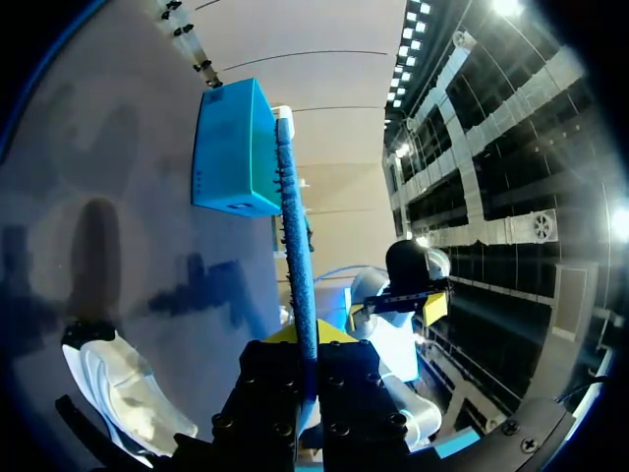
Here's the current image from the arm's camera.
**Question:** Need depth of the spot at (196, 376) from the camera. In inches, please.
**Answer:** Seen from the camera, the spot at (196, 376) lies at a depth of 11.9 in.

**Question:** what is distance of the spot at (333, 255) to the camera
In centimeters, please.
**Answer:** Along the camera's viewing axis, the spot at (333, 255) is 243.5 cm out.

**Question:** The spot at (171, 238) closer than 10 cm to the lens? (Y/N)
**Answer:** N

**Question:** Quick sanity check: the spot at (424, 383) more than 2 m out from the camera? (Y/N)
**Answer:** Y

